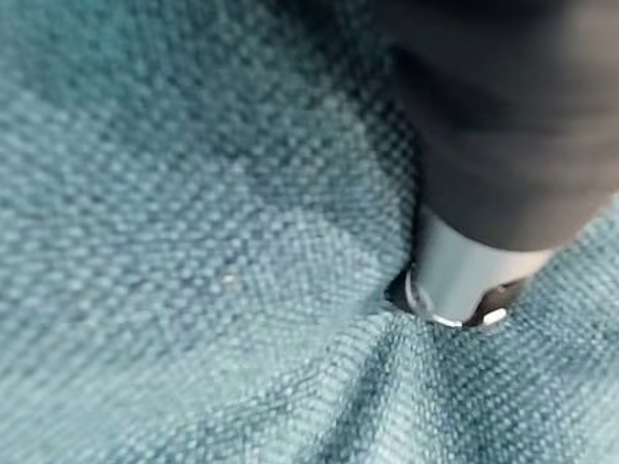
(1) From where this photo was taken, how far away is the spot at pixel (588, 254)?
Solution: 90 mm
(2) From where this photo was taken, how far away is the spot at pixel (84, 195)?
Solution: 66 mm
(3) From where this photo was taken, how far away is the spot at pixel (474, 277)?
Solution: 80 mm
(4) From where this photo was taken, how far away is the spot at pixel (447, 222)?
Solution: 79 mm
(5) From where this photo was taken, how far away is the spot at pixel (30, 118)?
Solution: 64 mm
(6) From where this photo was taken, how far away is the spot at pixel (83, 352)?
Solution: 68 mm
